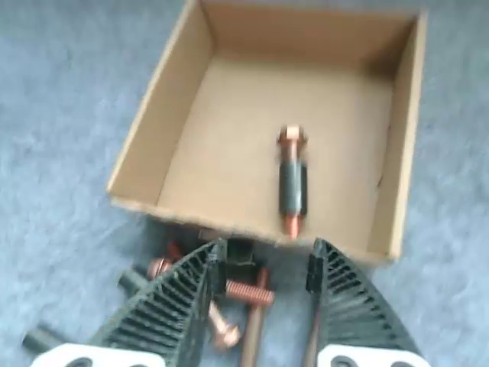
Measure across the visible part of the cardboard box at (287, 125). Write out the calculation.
Real size ≈ 15.6 cm
Edge pixels: (140, 107), (414, 141)
Apparent size = sqrt((414 - 140)^2 + (141 - 107)^2) = 276 px
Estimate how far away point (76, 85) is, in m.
0.29
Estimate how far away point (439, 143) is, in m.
0.23
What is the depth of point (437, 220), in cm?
21.0
